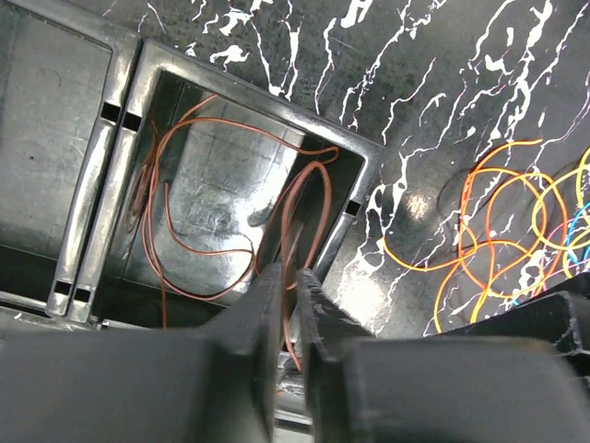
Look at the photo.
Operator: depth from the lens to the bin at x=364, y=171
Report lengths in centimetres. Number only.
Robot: 18.0
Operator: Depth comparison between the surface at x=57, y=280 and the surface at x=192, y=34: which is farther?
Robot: surface at x=192, y=34
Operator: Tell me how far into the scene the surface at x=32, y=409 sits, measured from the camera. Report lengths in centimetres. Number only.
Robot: 2.9
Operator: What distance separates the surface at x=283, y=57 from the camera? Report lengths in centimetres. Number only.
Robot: 23.0
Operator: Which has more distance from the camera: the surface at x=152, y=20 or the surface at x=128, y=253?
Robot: surface at x=128, y=253
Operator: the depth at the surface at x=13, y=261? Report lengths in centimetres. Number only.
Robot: 22.8
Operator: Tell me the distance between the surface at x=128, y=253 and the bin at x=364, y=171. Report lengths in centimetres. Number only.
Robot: 17.2
